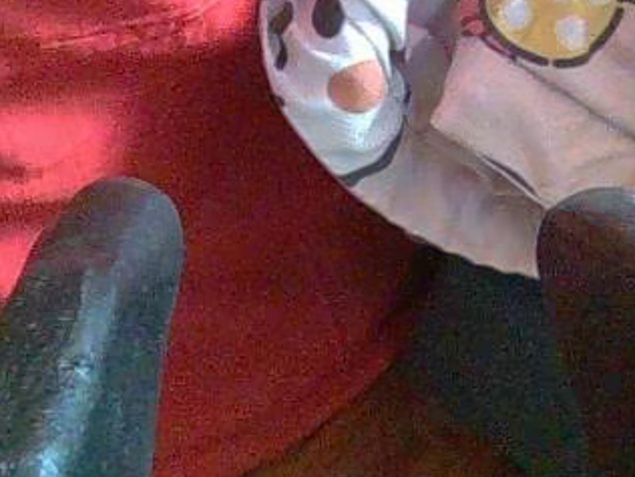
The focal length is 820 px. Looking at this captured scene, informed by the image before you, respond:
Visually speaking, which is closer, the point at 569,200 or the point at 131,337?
the point at 131,337

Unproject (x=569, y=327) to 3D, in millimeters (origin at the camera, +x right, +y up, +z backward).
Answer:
(31, -11, -100)

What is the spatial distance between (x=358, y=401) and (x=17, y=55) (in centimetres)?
49.8

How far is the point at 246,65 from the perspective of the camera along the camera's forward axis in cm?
38.4

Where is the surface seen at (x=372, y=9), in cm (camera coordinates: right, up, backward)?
(2.4, 10.0, -34.7)

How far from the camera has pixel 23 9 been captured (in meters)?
0.253

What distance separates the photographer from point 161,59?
0.329 m

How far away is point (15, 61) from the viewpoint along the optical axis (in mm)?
273

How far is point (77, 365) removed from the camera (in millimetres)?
65

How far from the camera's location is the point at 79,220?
0.088 meters

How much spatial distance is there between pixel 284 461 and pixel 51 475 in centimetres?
63.5

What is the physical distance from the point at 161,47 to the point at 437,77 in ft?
0.447

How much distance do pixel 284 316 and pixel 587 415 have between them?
470 millimetres

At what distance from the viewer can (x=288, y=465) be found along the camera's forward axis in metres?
0.672

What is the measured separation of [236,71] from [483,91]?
0.116m

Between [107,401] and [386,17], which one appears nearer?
[107,401]

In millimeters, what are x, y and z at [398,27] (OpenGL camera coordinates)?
(36, 94, -355)

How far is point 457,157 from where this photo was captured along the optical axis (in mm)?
389

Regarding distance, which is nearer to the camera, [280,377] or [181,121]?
[181,121]

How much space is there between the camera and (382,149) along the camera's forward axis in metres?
0.383

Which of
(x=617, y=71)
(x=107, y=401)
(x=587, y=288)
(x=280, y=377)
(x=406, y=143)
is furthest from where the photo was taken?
(x=280, y=377)

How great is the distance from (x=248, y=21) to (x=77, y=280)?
12.13 inches

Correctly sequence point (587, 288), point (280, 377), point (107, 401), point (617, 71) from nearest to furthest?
point (107, 401) < point (587, 288) < point (617, 71) < point (280, 377)
